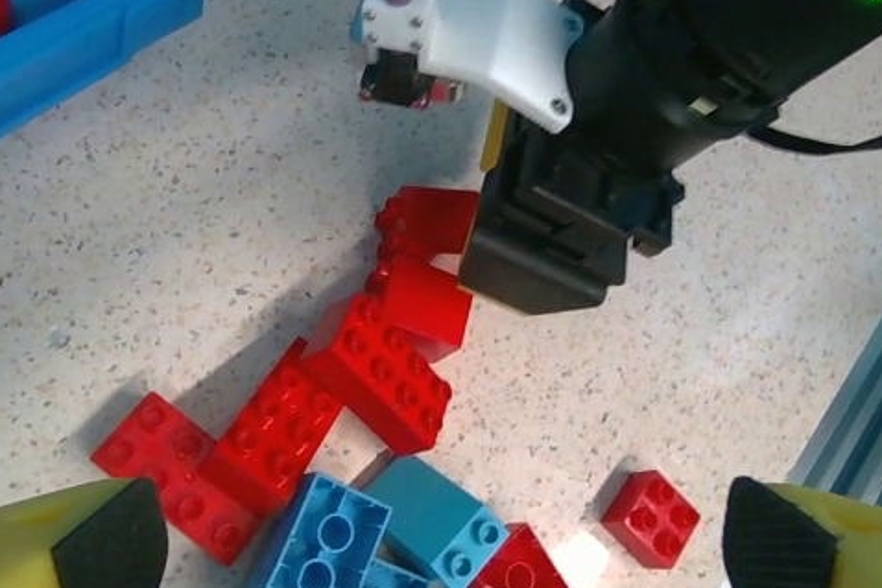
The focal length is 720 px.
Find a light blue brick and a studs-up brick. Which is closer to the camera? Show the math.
Light blue brick: at (445, 533), depth ≈ 27.1 cm
Studs-up brick: at (650, 518), depth ≈ 32.4 cm
Depths: 27.1 < 32.4
Closer to the camera: light blue brick
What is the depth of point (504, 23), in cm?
23.6
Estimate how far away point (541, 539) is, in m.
0.32
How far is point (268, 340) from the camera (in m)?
0.31
